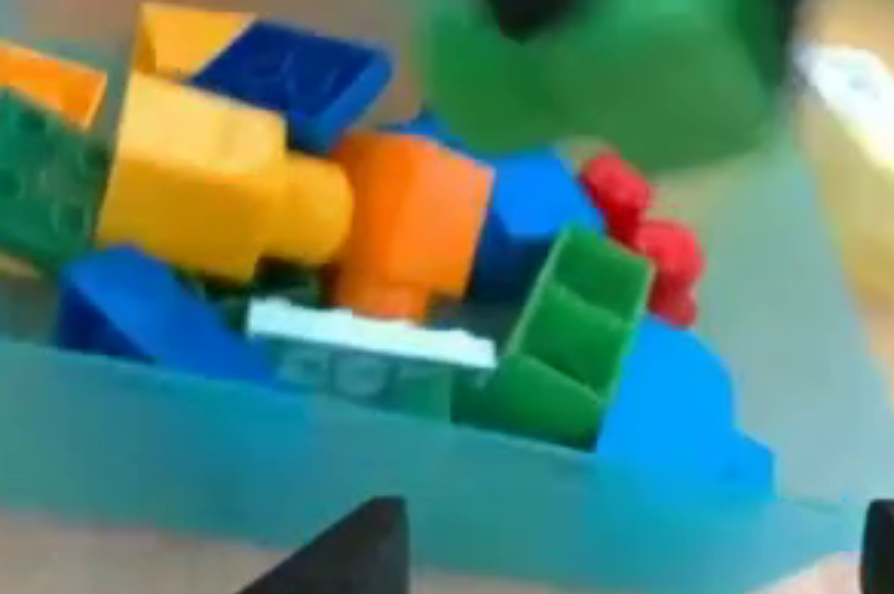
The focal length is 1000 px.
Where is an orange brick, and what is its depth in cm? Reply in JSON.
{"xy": [420, 188], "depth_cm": 25.8}
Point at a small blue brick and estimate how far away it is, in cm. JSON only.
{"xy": [313, 78], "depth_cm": 26.0}
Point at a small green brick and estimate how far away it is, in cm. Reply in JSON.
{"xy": [19, 194], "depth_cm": 21.9}
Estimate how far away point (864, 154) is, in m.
0.38
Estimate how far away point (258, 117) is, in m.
0.24
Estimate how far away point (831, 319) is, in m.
0.29
